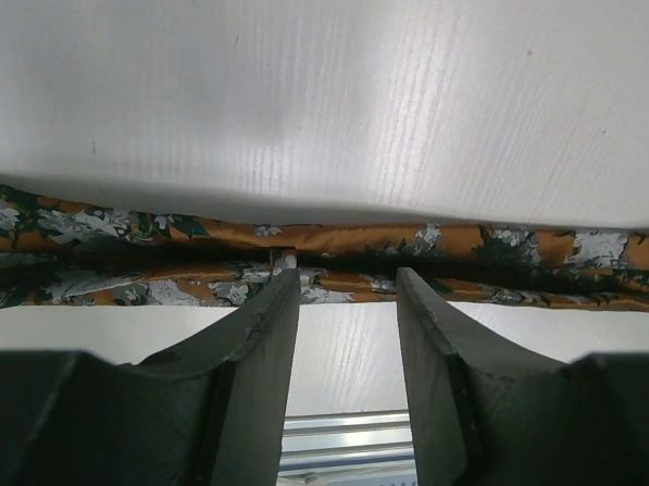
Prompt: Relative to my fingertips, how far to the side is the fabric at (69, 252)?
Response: left: 13.2 centimetres

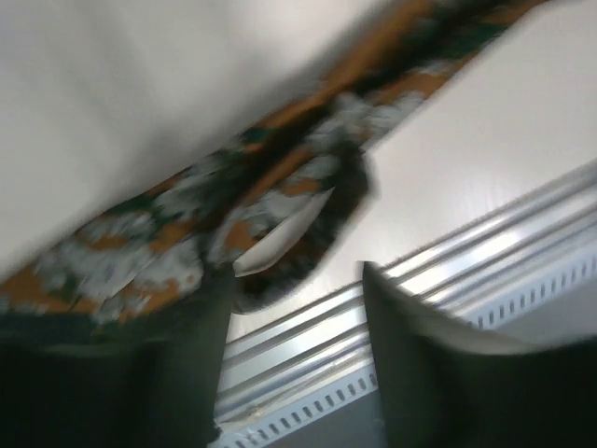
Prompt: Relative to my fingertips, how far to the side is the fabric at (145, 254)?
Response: left: 8.8 centimetres

